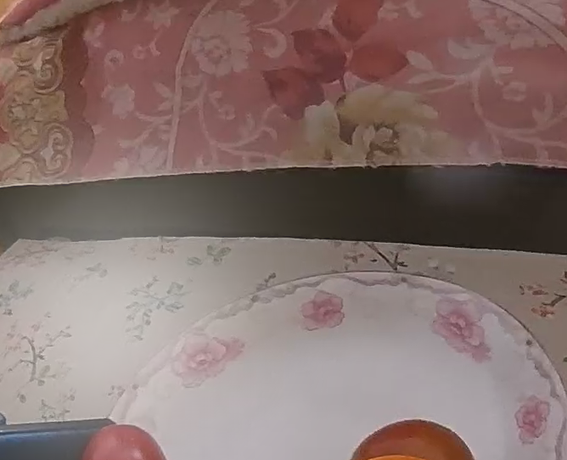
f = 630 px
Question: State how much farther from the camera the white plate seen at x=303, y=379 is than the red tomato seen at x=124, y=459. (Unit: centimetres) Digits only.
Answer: 9.9

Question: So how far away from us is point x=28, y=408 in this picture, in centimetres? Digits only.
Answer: 31.9

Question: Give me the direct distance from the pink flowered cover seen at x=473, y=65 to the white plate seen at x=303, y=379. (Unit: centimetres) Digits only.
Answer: 16.9

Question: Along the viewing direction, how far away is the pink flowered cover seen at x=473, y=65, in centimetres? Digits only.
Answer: 29.2

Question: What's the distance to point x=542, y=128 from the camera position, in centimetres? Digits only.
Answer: 28.2

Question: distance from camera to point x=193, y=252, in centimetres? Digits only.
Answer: 40.4

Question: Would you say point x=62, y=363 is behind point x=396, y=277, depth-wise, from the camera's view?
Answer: Yes.

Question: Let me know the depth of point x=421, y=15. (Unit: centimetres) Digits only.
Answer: 29.9

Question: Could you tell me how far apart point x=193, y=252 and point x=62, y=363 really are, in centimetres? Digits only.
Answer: 10.9

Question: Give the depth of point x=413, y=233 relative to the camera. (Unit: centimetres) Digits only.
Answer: 34.2

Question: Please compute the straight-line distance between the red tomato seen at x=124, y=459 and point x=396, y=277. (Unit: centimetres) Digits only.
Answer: 15.1

